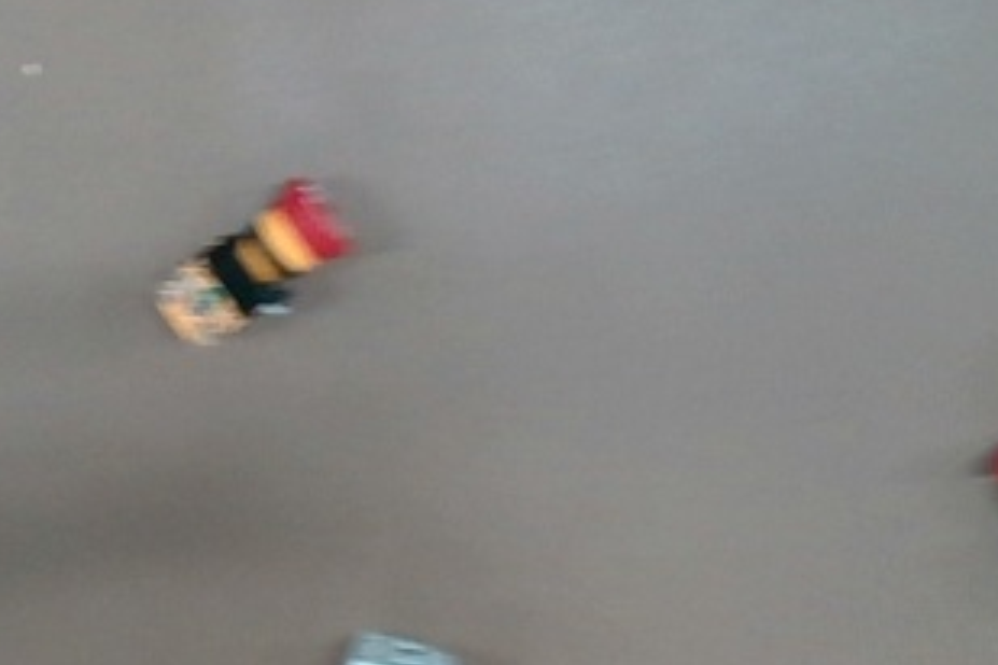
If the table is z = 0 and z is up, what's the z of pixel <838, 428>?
Roughly 0 millimeters.

